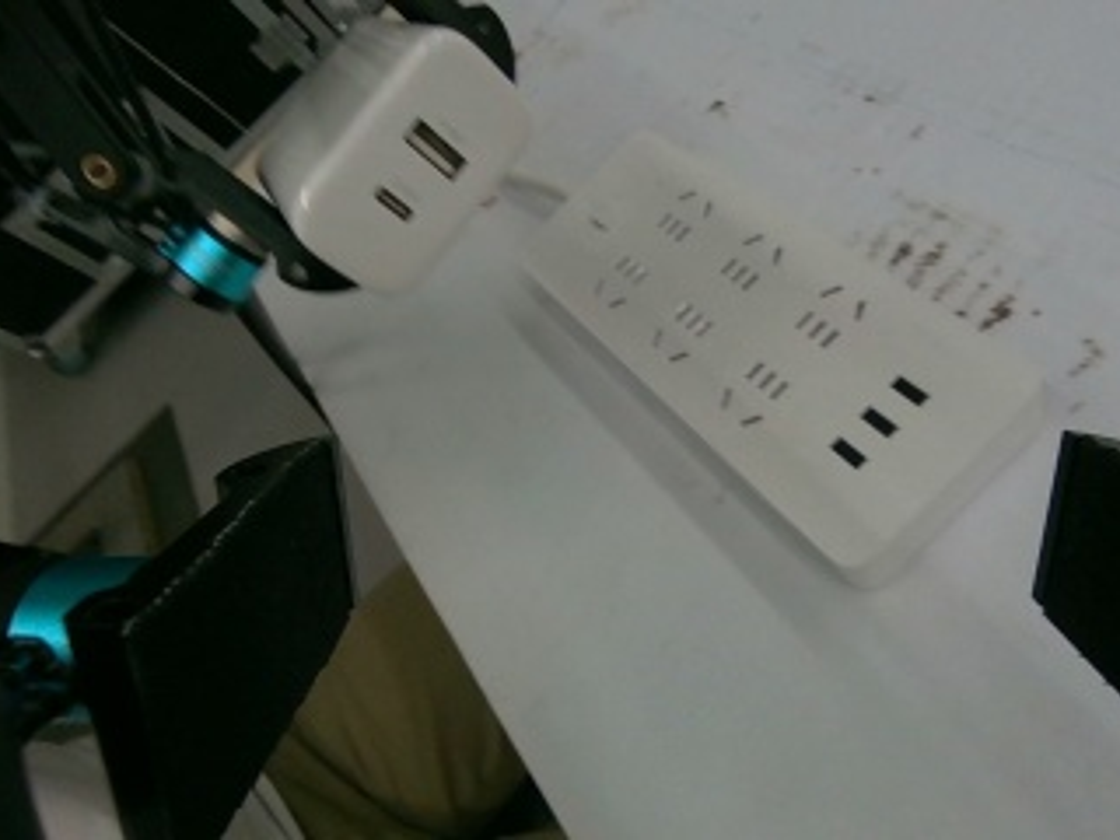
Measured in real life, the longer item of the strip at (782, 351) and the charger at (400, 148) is the strip.
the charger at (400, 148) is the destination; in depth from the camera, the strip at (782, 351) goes closer
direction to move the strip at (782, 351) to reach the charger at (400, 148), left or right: left
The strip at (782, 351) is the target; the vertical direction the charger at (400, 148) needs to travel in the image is down.
